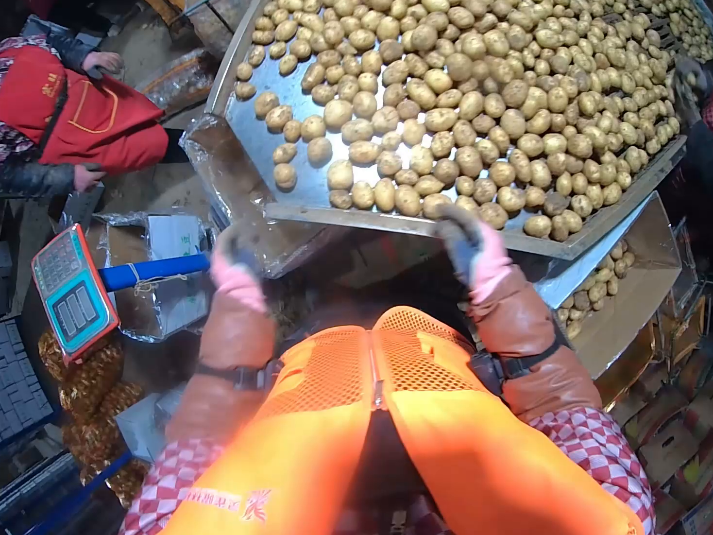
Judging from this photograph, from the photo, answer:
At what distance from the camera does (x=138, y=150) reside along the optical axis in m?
0.807

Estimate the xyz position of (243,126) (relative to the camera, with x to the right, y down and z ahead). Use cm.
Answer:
(-23.1, -29.2, 53.7)

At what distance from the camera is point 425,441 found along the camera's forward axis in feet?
0.586

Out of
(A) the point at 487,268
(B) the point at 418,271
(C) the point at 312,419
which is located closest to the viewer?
(C) the point at 312,419

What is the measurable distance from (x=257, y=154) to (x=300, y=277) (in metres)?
0.794

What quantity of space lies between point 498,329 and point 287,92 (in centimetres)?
55.9

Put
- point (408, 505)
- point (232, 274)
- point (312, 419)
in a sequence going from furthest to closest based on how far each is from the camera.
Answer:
point (232, 274), point (312, 419), point (408, 505)

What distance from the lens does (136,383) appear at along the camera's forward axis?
1582mm

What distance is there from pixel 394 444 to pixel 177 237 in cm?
98.0

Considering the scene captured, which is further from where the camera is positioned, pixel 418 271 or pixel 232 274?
pixel 418 271

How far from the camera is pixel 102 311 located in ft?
1.325

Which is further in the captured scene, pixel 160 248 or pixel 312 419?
pixel 160 248

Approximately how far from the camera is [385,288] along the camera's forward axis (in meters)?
1.291

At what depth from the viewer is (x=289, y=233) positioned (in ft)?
2.799

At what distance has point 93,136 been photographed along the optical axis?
60.9 centimetres

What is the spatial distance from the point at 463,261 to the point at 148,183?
5.529 ft

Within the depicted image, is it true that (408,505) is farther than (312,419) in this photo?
No

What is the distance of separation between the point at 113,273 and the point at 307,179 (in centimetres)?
49.3

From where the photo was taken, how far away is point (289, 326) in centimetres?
133.9

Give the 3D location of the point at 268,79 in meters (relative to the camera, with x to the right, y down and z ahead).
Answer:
(-0.180, -0.389, 0.512)

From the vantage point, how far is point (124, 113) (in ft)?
2.247

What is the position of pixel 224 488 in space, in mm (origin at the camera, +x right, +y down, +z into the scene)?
(-94, 160, 156)

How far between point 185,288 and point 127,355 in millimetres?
1157
